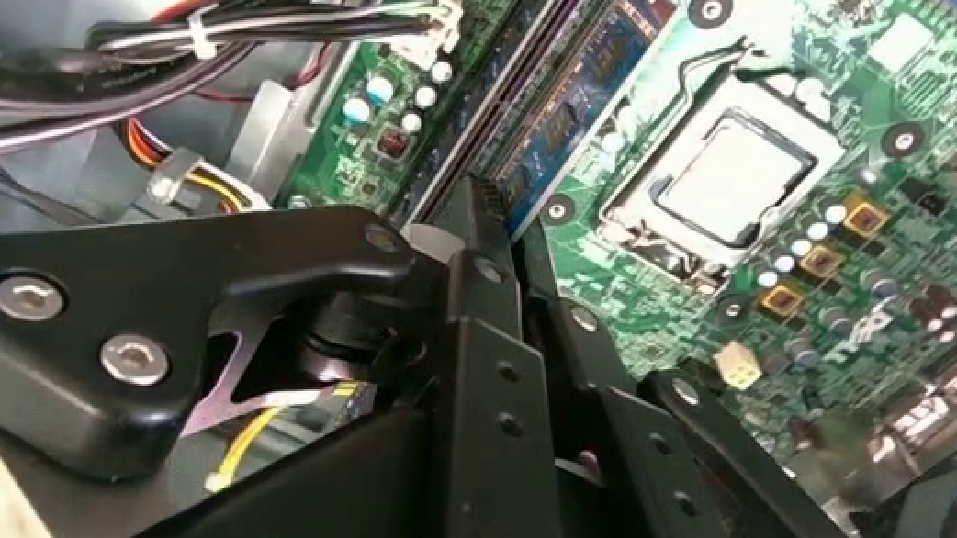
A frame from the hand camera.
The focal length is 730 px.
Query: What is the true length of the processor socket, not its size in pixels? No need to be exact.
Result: That's around 0.07 meters.
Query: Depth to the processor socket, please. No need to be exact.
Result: 0.22 meters or so.
